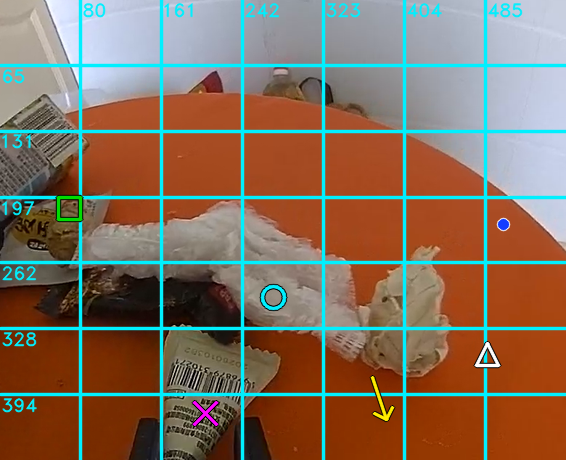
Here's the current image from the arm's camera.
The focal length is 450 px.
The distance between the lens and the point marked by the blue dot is 19.4 cm.
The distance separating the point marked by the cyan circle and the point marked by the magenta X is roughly 3.9 cm.
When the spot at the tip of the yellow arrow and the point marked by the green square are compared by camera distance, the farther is the point marked by the green square.
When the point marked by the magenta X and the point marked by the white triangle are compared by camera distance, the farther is the point marked by the white triangle.
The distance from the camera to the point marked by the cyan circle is 13.1 cm.
